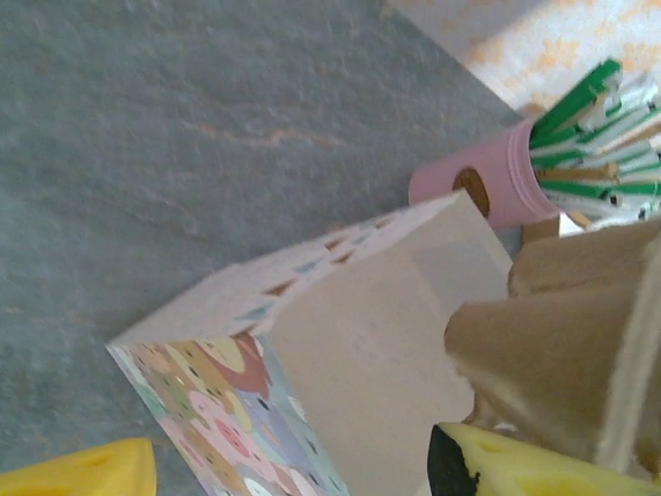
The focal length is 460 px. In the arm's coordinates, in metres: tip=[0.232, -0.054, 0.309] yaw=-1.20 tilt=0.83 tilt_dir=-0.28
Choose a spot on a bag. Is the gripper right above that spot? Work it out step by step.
Bag: at (296, 376)
Where the gripper would land: (74, 386)
Error right in the image: about 0.026 m
Error up in the image: about 0.014 m
Image right, in the arm's axes = (cos(yaw), sin(yaw)) = (cos(-1.20), sin(-1.20)) = (0.362, -0.932)
Image up, in the arm's axes = (-sin(yaw), cos(yaw)) = (0.932, 0.362)
Move = error right * image right + error up * image up = 0.026 * (0.362, -0.932) + 0.014 * (0.932, 0.362) = (0.022, -0.019) m
Target = tip + move = (0.232, -0.054) + (0.022, -0.019) = (0.254, -0.073) m
Length of the move = sqrt(0.022^2 + (-0.019)^2) = 0.029 m
Lined up (within 0.02 m)? 0.029 >= 0.02, so no
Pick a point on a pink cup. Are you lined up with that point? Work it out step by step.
Pink cup: at (492, 170)
Where the gripper would land: (74, 386)
Error right in the image: about 0.360 m
Error up in the image: about 0.206 m
Image right, in the arm's axes = (cos(yaw), sin(yaw)) = (cos(-1.20), sin(-1.20)) = (0.362, -0.932)
Image up, in the arm's axes = (-sin(yaw), cos(yaw)) = (0.932, 0.362)
Move = error right * image right + error up * image up = 0.360 * (0.362, -0.932) + 0.206 * (0.932, 0.362) = (0.322, -0.261) m
Target = tip + move = (0.232, -0.054) + (0.322, -0.261) = (0.554, -0.315) m
Length of the move = sqrt(0.322^2 + (-0.261)^2) = 0.414 m
Lined up (within 0.02 m)? 0.414 >= 0.02, so no
